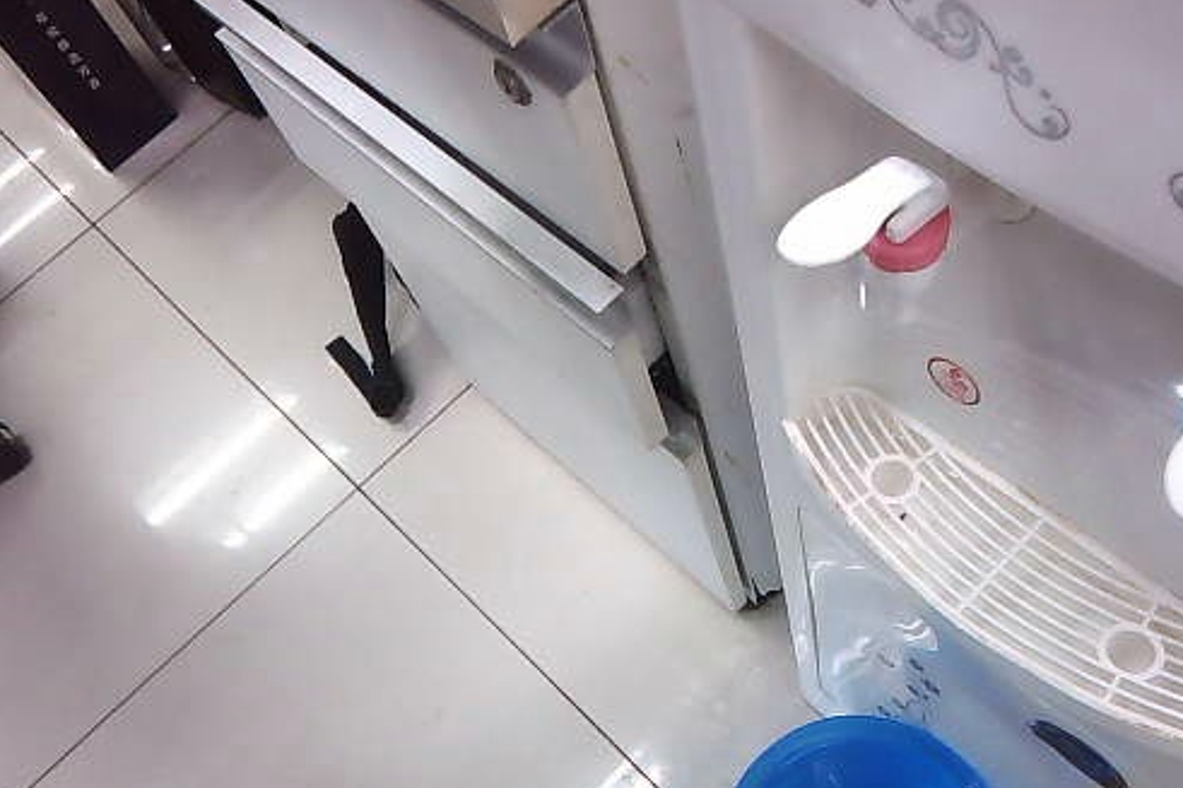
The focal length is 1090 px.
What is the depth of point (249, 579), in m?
1.278
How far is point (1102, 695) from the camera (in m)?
0.434
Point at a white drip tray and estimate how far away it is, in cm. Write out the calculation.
Location: (981, 550)
Opposite edges: (983, 640), (1063, 522)
Apparent size = sqrt((1063 - 983)**2 + (640 - 522)**2) = 143 px
Physical size ~ 6.1 cm
Depth = focal length * physical size / apparent size = 1090 * 6.1 / 143 = 46.5 cm
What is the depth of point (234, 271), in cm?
149.8
